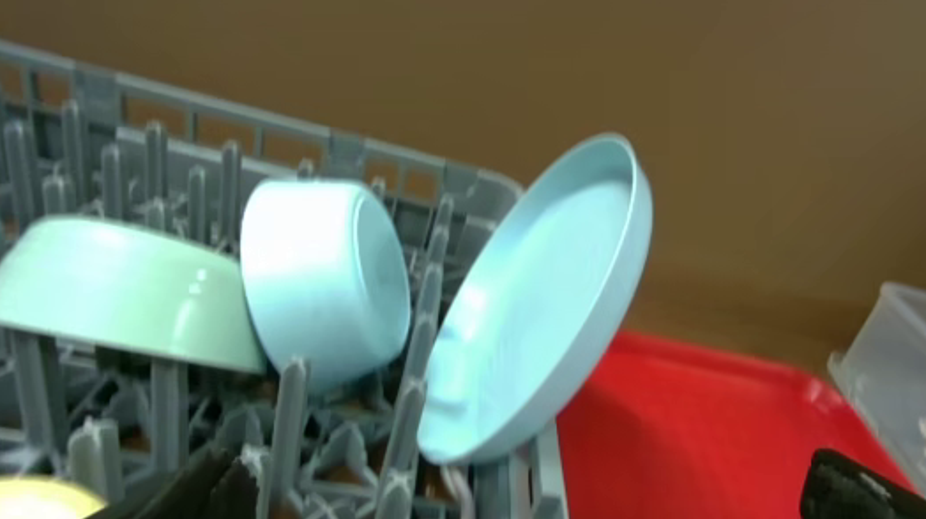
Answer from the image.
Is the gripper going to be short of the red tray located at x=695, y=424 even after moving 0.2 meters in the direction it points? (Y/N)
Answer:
Y
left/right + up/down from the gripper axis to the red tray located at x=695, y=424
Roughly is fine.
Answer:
It's 0.13 meters right and 0.22 meters down.
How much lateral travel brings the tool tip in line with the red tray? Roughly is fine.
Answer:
Should be 0.13 meters right.
